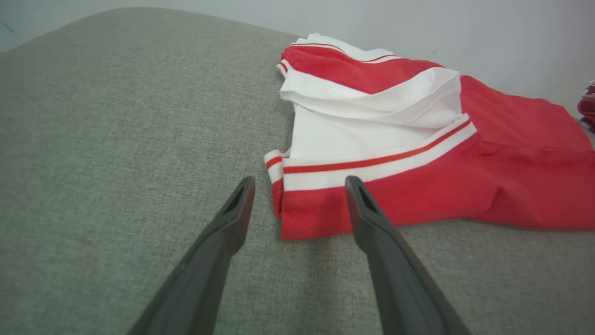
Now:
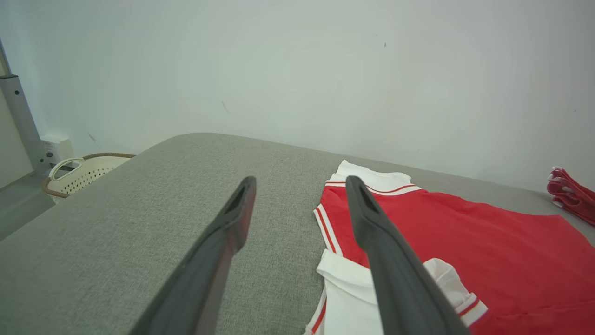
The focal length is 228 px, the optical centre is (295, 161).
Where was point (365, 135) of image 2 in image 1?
[372, 27]
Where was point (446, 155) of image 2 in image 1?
[464, 62]
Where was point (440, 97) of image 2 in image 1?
out of view
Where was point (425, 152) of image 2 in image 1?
[441, 57]
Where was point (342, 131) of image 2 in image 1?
[344, 19]
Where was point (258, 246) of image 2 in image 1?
[225, 156]
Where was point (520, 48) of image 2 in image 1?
out of view
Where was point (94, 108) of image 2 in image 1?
out of view
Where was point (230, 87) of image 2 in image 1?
out of view
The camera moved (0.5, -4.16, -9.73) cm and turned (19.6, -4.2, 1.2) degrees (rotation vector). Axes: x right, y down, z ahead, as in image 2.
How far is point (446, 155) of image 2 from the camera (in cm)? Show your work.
In image 1: (464, 62)
Lens distortion: too large to triangulate
Depth by eye ≈ 62.8 cm
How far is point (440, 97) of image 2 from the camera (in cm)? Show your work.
In image 1: out of view, so can't triangulate
Depth by eye ≈ 56.9 cm
